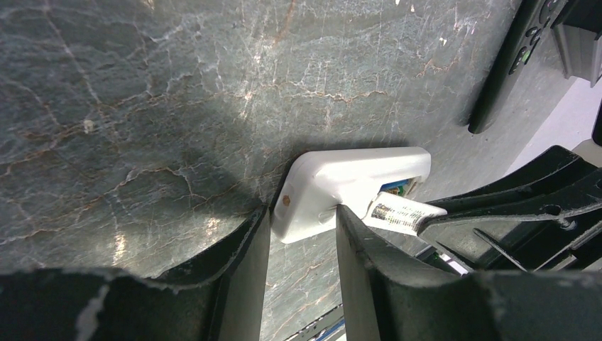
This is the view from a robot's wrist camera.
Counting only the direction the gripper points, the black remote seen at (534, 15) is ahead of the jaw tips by 134 mm.
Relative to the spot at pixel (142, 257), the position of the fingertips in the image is higher.
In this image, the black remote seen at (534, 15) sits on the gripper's right.
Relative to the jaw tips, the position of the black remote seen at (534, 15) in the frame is higher.
